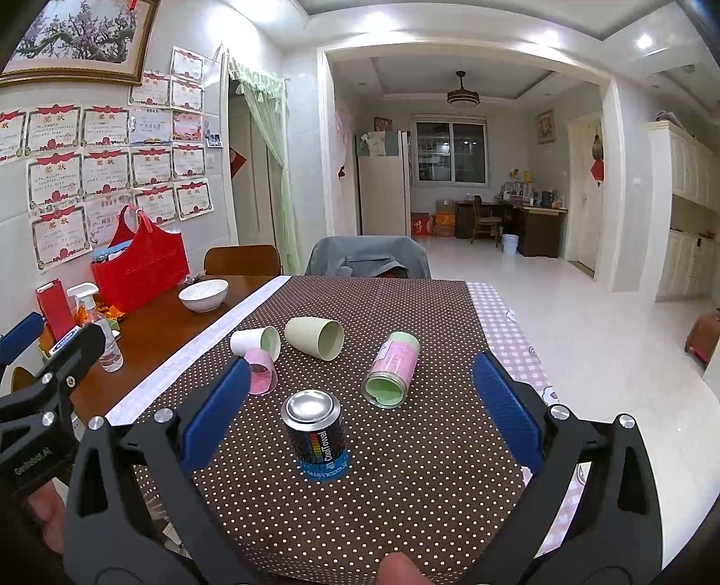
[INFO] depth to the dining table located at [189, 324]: 0.66 meters
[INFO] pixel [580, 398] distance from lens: 1.07 meters
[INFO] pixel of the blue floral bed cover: not in view
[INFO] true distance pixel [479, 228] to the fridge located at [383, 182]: 1.83 meters
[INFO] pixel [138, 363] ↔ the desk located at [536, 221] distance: 4.24 meters
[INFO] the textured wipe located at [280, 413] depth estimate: textured wipe not visible
